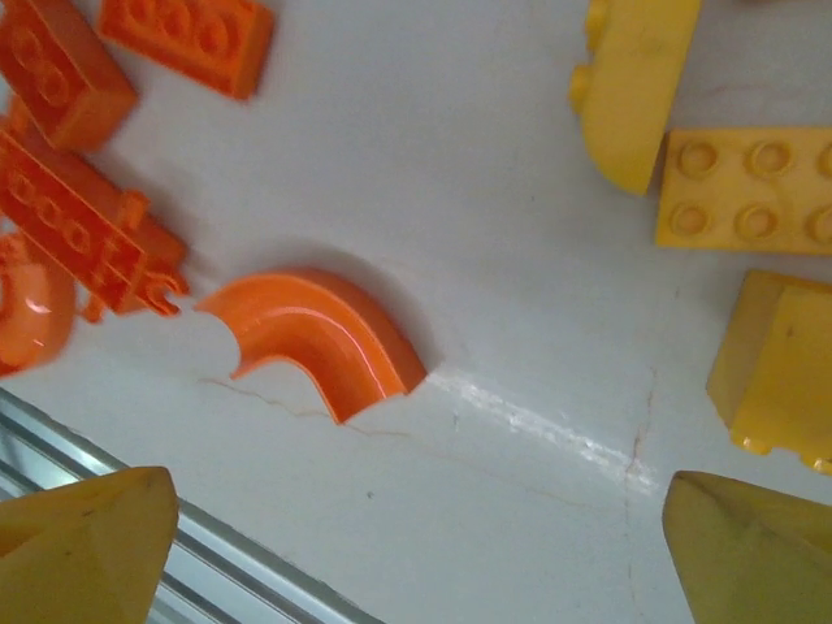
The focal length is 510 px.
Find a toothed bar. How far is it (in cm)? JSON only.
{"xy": [85, 235], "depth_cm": 19.2}
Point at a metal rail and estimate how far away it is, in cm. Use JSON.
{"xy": [196, 573], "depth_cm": 24.6}
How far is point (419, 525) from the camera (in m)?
0.20
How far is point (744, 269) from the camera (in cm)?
14.3
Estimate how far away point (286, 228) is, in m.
0.19
